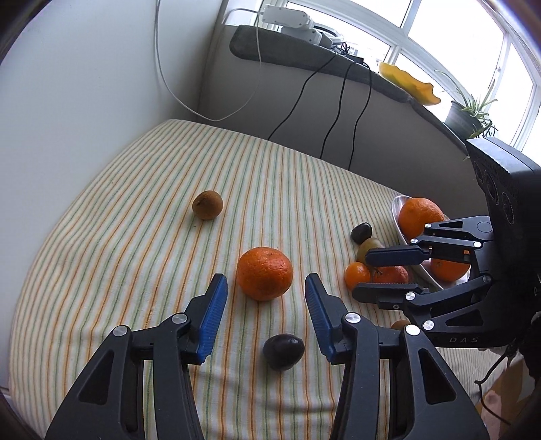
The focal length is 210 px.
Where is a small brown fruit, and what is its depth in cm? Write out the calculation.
Position in the image: (207, 205)
Edges: (197, 216), (219, 194)
Size in pixels = sqrt((219 - 197)^2 + (216 - 194)^2) = 31 px
Real size: about 2.7 cm
Depth = focal length * real size / size in pixels = 210 * 2.7 / 31 = 18.3 cm
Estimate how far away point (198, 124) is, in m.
0.30
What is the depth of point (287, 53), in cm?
32.1
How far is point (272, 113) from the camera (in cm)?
41.4
